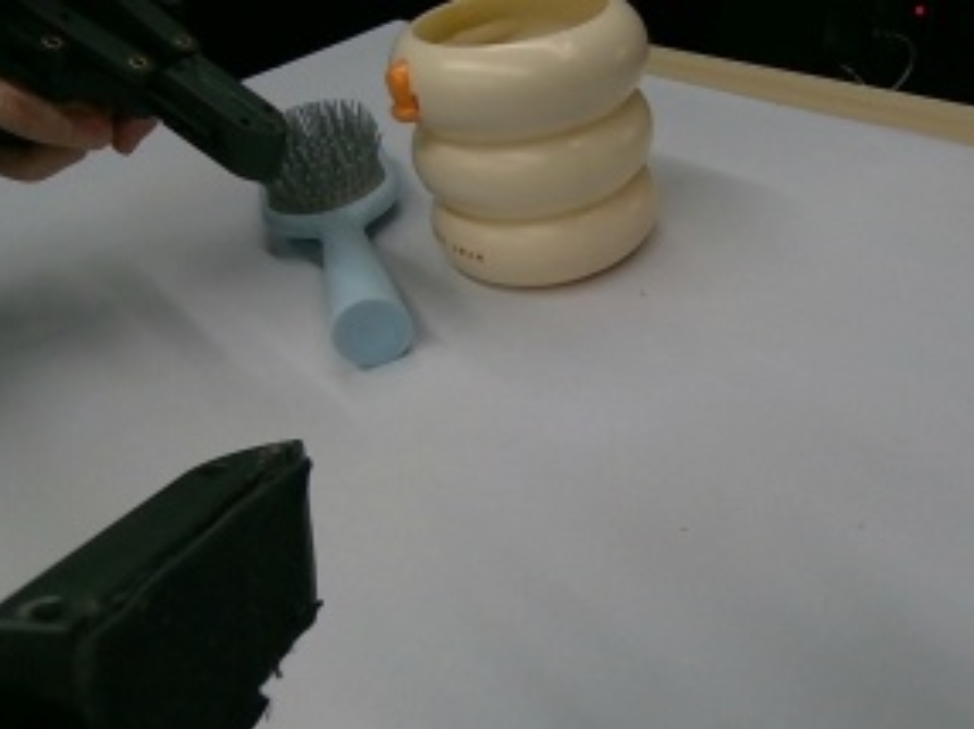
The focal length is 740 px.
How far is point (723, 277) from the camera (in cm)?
31.3
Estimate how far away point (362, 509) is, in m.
0.241
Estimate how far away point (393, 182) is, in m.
0.385
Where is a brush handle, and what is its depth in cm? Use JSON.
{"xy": [372, 325], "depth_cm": 28.6}
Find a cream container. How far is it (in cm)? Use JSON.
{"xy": [515, 73], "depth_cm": 25.7}
